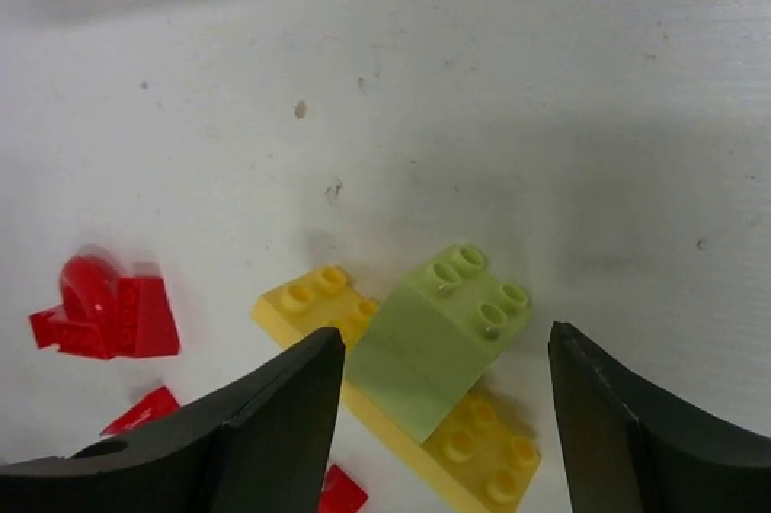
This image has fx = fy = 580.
Does the hand's line of travel pass the lego @ <314, 301> at a distance of 2 cm or less?
[a] No
[b] Yes

[a]

Give the lateral move that would center the gripper on the green brick.

0.2 cm to the right

5 cm forward along the gripper axis — would that still leave it short of the lego @ <314, 301>?
[a] Yes
[b] No

[b]

